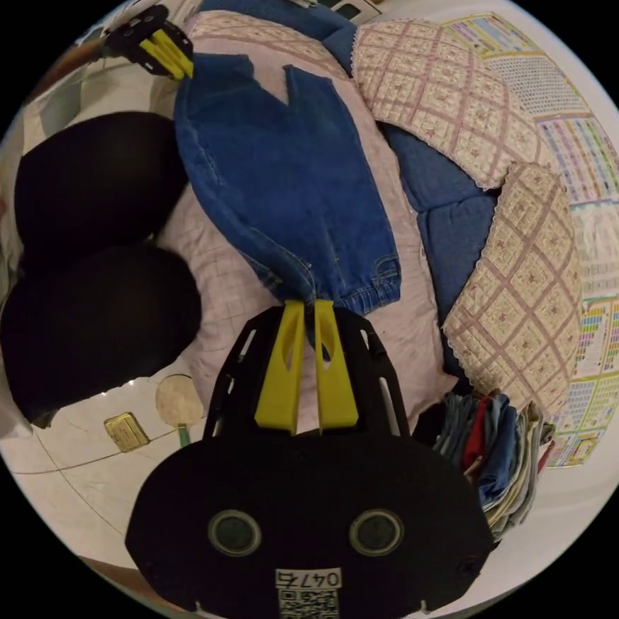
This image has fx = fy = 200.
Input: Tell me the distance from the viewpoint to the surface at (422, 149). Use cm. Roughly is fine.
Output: 47
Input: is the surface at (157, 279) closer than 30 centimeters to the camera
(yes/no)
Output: Yes.
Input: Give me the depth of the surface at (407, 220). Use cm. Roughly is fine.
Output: 54
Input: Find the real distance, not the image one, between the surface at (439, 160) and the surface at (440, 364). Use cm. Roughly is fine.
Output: 74
